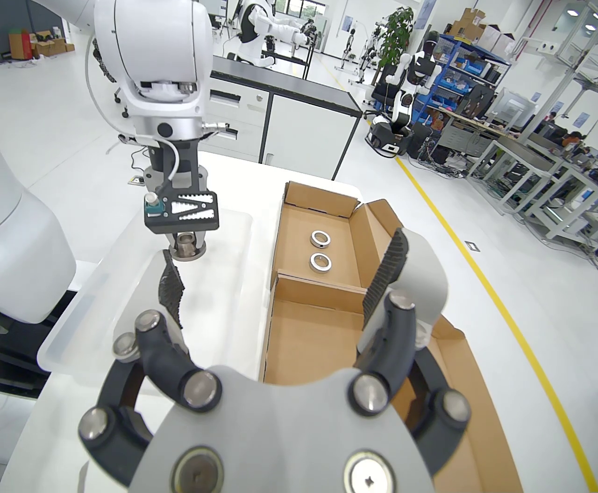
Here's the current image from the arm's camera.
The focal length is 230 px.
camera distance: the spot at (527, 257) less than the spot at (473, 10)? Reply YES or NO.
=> YES.
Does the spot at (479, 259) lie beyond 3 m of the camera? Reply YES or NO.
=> NO.
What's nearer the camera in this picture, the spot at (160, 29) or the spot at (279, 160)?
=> The spot at (160, 29).
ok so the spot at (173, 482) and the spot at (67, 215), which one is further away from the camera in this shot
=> The spot at (67, 215).
